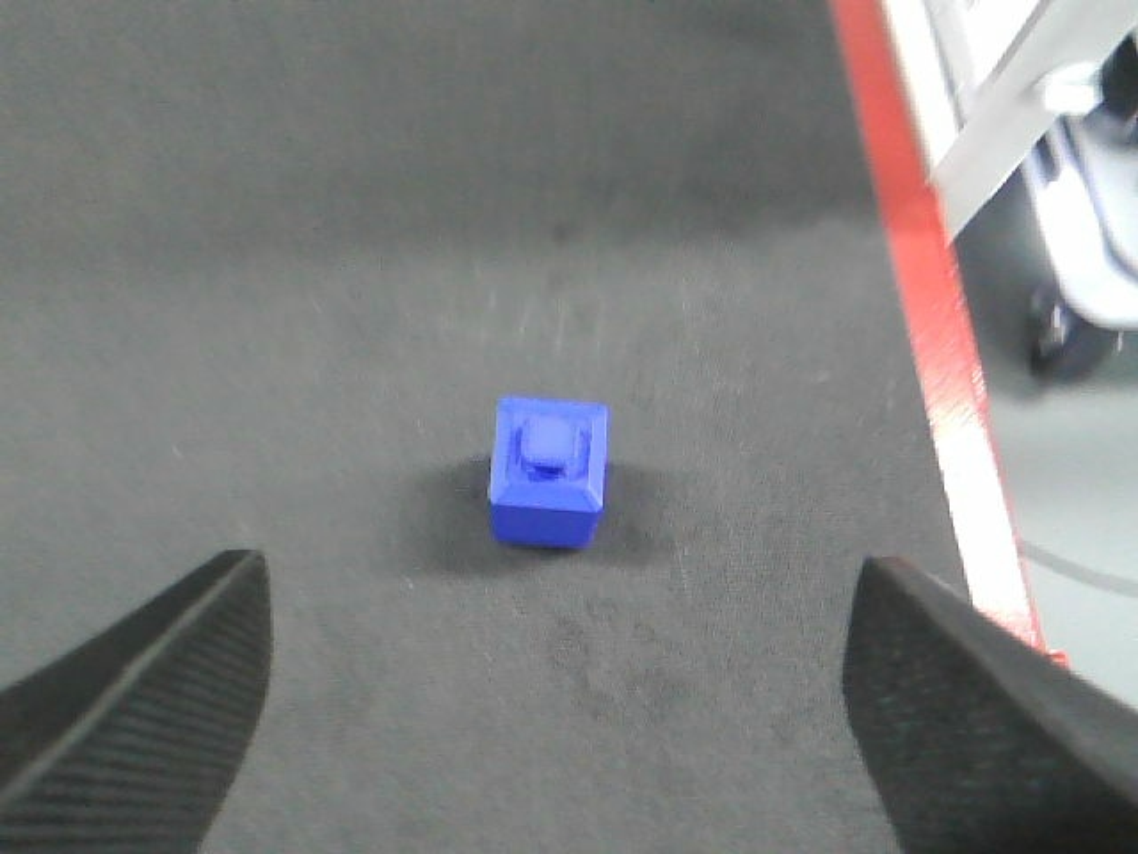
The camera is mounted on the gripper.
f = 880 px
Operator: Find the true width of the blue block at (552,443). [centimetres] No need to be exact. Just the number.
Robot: 5
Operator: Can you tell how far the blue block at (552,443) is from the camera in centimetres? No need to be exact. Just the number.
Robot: 35
